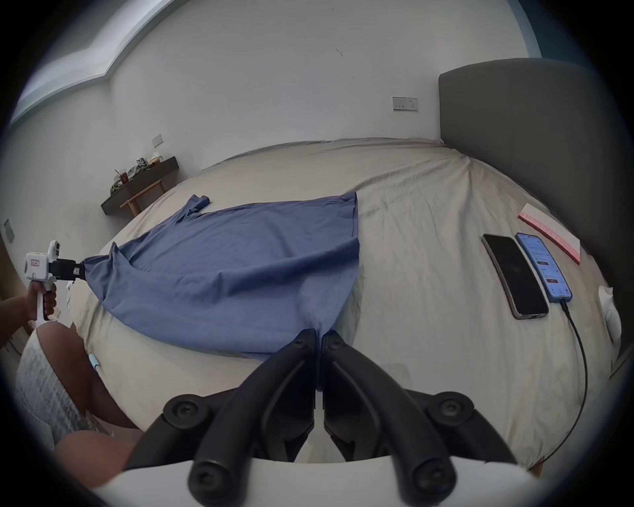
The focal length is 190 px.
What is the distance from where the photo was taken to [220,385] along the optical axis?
0.142m

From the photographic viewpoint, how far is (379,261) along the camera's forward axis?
0.779 ft

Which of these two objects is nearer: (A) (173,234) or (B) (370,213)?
(B) (370,213)

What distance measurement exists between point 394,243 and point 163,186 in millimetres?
1789

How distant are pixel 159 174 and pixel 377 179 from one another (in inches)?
70.51

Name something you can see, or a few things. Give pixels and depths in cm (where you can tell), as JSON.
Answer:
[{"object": "pink box", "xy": [550, 233]}, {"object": "shirt", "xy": [240, 246], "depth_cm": 30.2}, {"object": "grey headboard", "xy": [535, 144]}]

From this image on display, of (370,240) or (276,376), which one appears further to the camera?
(370,240)

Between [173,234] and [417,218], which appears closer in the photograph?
[417,218]

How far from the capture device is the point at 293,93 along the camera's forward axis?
95.6 cm

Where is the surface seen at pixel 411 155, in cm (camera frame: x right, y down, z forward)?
(38.0, -39.1, 62.5)

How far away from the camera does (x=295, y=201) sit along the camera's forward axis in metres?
0.412

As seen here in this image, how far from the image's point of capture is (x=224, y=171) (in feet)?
3.068

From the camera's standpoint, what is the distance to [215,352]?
0.558 ft

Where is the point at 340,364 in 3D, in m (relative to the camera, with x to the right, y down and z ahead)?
(0.010, 0.047, 0.070)

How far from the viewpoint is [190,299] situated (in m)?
0.219

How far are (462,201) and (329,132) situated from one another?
110.1 centimetres

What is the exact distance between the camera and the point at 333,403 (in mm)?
73

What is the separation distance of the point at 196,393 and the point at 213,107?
1716 mm
